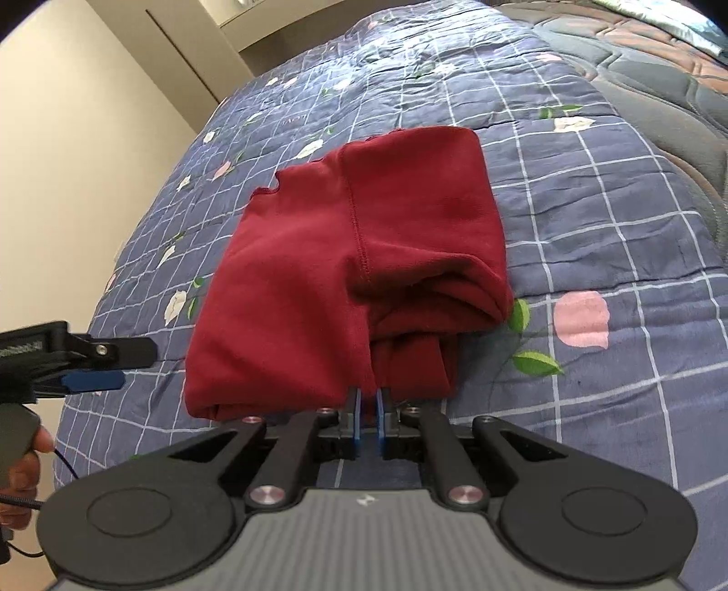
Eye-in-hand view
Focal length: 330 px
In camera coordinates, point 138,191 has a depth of 1.283 m.
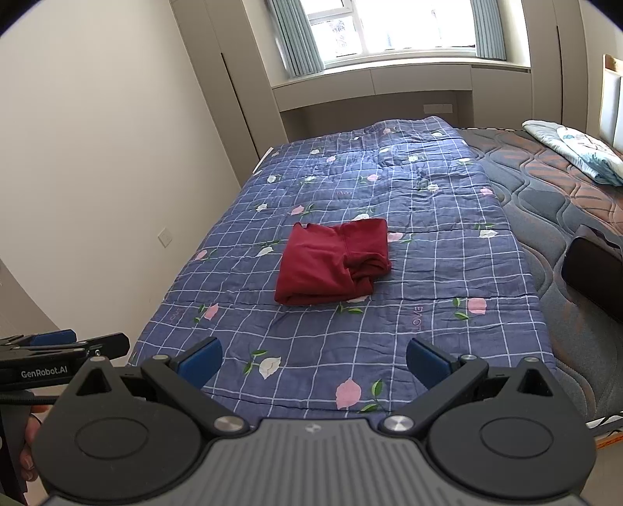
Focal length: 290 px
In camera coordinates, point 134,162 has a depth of 1.293 m.
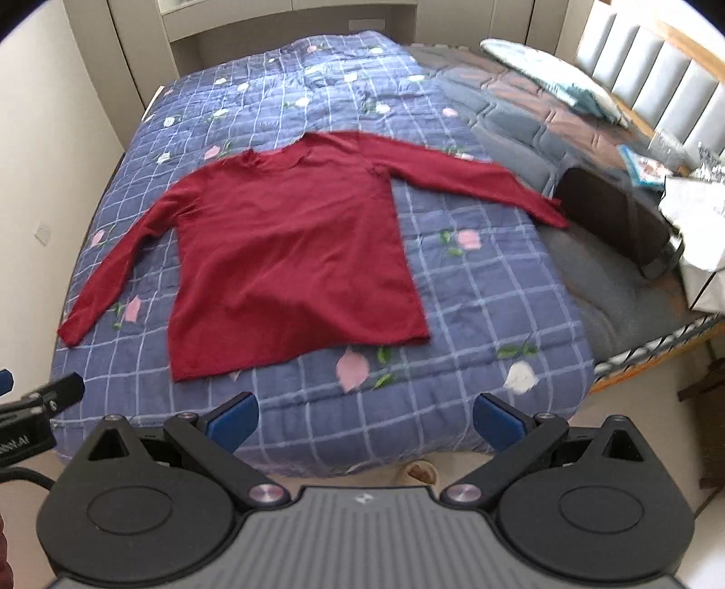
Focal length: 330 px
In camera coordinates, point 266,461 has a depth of 0.382 m.
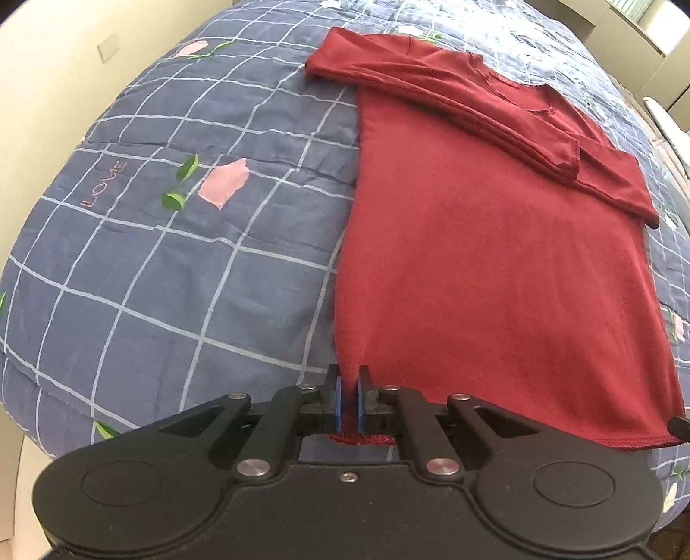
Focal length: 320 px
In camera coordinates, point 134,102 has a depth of 0.252 m.
